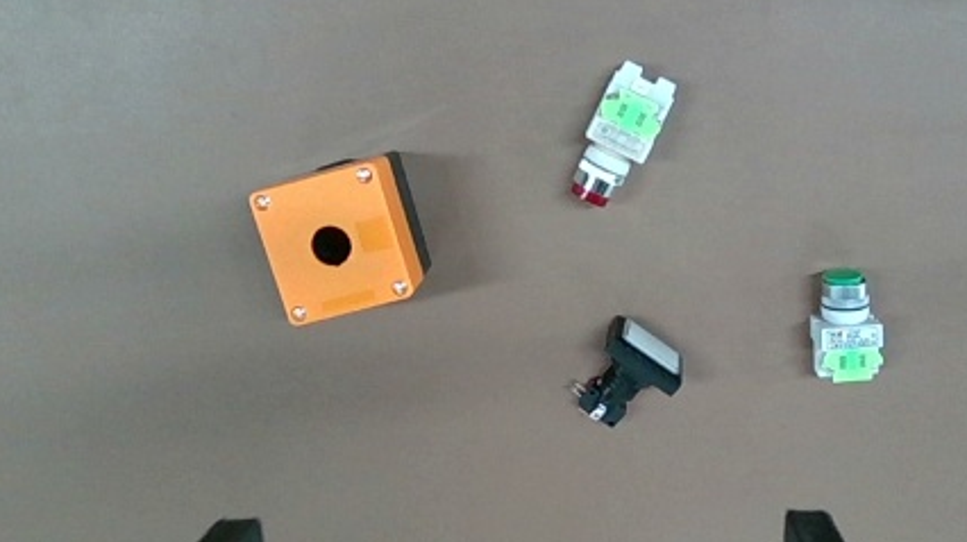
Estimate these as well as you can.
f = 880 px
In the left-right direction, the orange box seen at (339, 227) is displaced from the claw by 122 mm to the left.
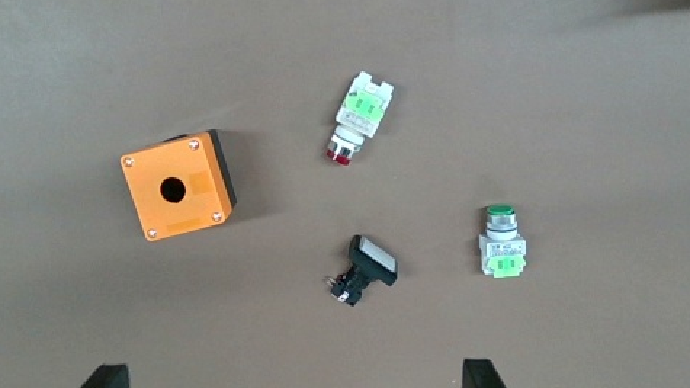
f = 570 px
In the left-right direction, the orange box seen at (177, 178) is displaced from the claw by 122 mm to the left.
